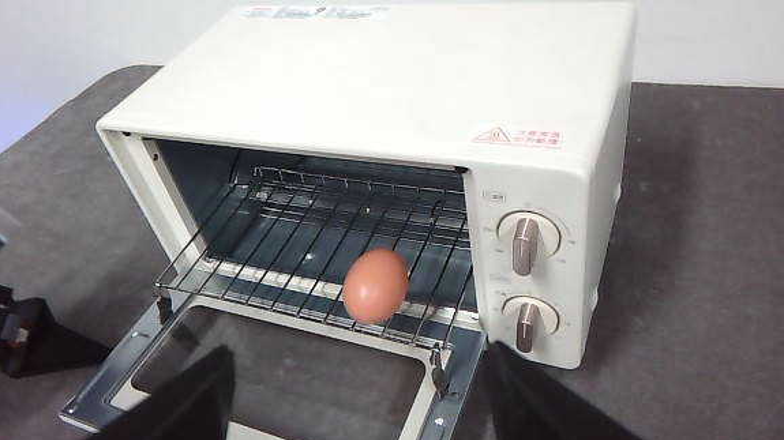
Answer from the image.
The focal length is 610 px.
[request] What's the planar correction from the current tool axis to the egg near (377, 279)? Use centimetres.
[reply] right: 1.3; down: 12.4
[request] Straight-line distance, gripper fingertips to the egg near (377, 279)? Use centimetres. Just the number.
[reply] 30.4
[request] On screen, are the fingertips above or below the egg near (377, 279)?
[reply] below
